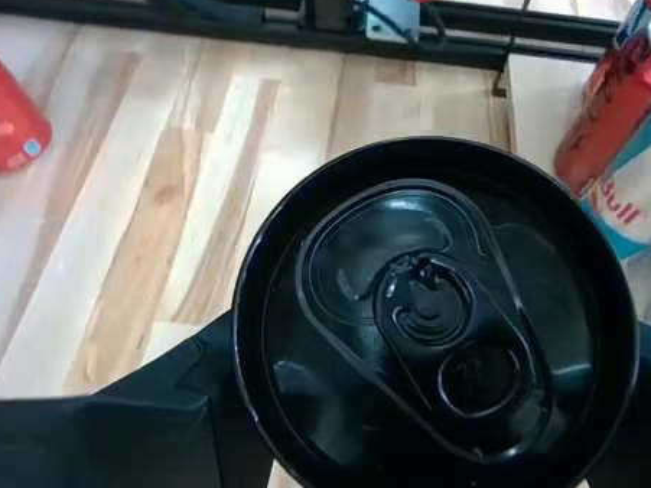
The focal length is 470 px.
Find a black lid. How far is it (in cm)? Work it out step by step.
Position in the image: (435, 329)
Endpoints: (234, 313), (632, 313)
Size in the image = 632 − 234 = 398 px
Physical size ≈ 6.3 cm
Depth = focal length × physical size / size in the image = 470 × 6.3 / 398 = 7.4 cm
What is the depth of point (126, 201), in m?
0.360
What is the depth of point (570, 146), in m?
0.323
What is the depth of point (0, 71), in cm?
31.8
